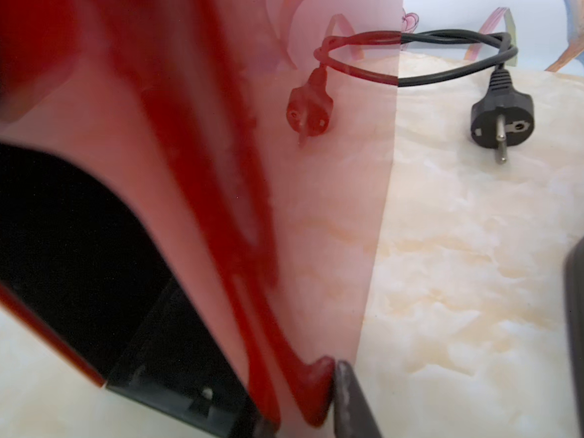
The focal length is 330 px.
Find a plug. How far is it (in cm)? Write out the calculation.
Location: (501, 113)
Opposite edges: (482, 98), (527, 138)
Span in the image = √((527 - 482)² + (138 - 98)²) = 60 px
True span ≈ 4.0 cm
Distance from the camera = focal length × true span / span in the image = 330 × 4.0 / 60 = 22.0 cm
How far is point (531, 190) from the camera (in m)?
0.209
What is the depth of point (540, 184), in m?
0.212
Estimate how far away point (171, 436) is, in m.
0.128
